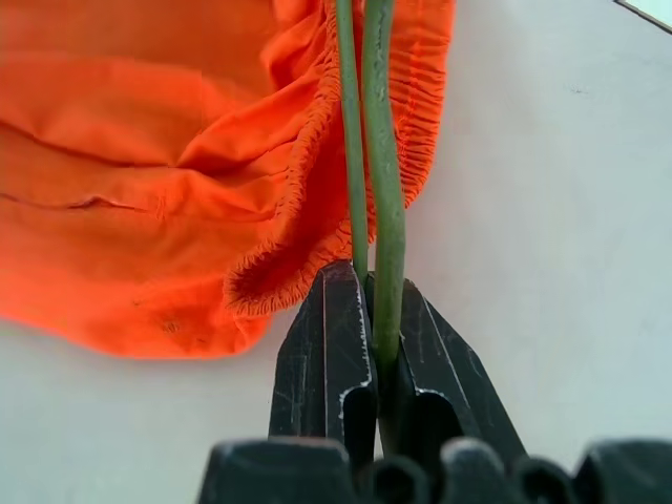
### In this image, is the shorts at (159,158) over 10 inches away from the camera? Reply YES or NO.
NO

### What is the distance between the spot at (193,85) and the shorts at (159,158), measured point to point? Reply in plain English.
1.3 inches

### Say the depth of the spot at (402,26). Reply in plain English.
Its depth is about 4.3 inches.

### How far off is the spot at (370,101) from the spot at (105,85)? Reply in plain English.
Around 5.8 inches.

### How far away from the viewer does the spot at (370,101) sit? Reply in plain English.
Around 2.7 inches.

